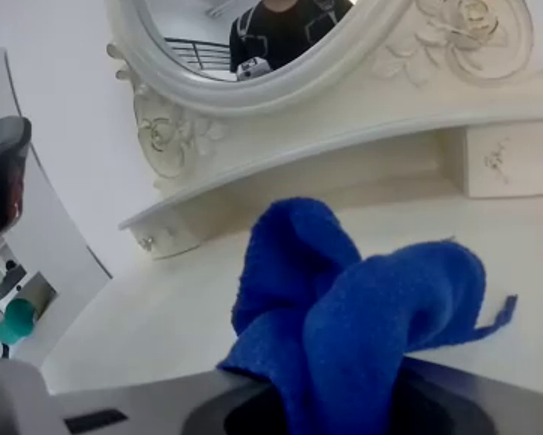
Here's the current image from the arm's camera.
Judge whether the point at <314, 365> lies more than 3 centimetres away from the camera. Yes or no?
Yes
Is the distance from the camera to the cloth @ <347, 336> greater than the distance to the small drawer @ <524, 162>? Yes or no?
No
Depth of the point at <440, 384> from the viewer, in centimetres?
About 4.7 centimetres
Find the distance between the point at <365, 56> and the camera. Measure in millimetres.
About 230 millimetres
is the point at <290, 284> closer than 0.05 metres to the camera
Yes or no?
No
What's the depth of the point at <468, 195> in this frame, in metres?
About 0.165 metres
